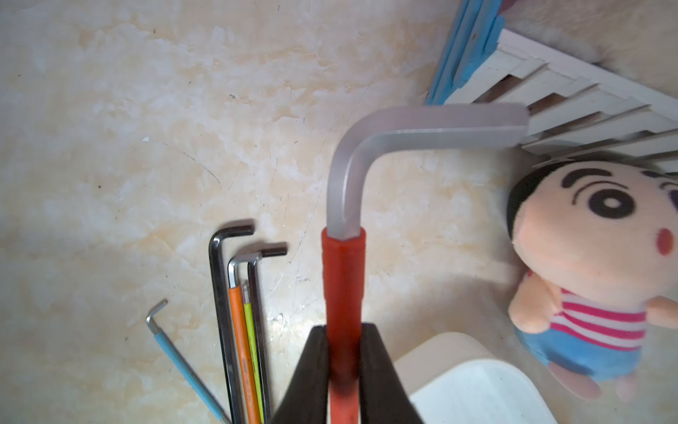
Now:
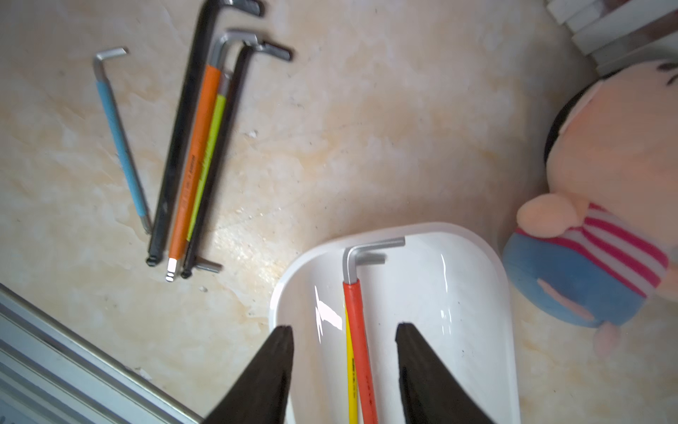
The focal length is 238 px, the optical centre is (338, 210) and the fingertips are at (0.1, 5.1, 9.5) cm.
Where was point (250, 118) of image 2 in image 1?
[273, 306]
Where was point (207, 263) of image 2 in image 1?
out of view
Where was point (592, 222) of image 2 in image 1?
[568, 306]
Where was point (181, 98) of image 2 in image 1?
[217, 317]
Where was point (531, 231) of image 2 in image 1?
[525, 329]
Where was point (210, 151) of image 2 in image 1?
[254, 347]
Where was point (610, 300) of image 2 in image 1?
[612, 362]
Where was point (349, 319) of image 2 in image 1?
out of view
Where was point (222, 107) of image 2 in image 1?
[250, 311]
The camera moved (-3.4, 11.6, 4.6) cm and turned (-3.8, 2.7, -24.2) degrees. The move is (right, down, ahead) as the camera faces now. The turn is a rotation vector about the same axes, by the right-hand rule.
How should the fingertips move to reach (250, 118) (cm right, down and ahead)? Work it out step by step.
Same point in image 1: (273, 306)
Lens distortion: small, but non-square pixels can throw off triangulation
Depth ≈ 21.0 cm
Right of the camera ≈ -7.8 cm
Down from the camera ≈ -7.6 cm
From the fingertips = (right, down, depth) − fingertips = (-7.8, -7.6, 21.0) − (0.1, 5.1, 9.5) = (-7.9, -12.7, 11.5) cm
Between the fingers? no
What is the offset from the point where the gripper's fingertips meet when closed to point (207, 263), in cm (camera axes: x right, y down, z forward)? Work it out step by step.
Same point in image 1: out of view, so can't triangulate
Depth ≈ 22.3 cm
Right of the camera ≈ -12.3 cm
Down from the camera ≈ 4.6 cm
From the fingertips = (right, down, depth) − fingertips = (-12.3, 4.6, 22.3) − (0.1, 5.1, 9.5) = (-12.4, -0.5, 12.8) cm
Between the fingers? no
